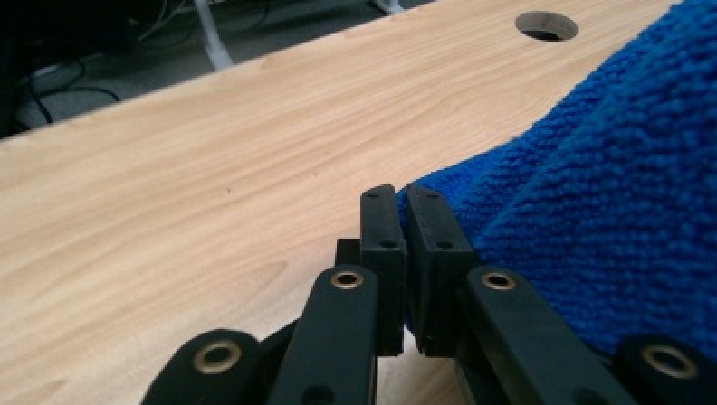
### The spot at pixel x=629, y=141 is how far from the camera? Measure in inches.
The camera sees the spot at pixel x=629, y=141 at a depth of 3.5in.

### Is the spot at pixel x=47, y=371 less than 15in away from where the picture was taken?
yep

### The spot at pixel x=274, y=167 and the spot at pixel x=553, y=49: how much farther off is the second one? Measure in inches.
Seen from the camera, the spot at pixel x=553, y=49 lies further off than the spot at pixel x=274, y=167 by about 2.7in.

